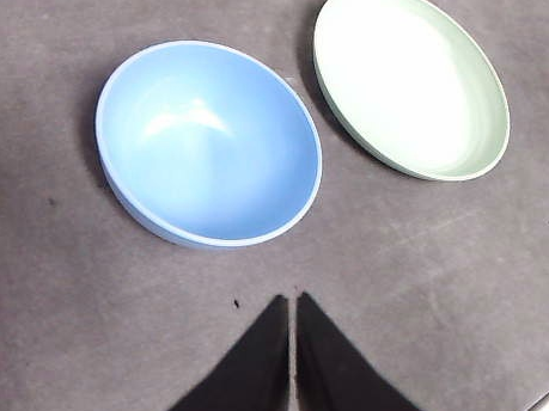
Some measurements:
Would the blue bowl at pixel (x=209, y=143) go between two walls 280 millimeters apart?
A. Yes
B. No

A

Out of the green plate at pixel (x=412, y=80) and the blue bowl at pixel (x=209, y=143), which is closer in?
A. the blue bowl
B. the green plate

A

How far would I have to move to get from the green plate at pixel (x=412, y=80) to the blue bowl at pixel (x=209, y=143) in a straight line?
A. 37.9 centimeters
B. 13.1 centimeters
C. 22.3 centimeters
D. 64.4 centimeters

C

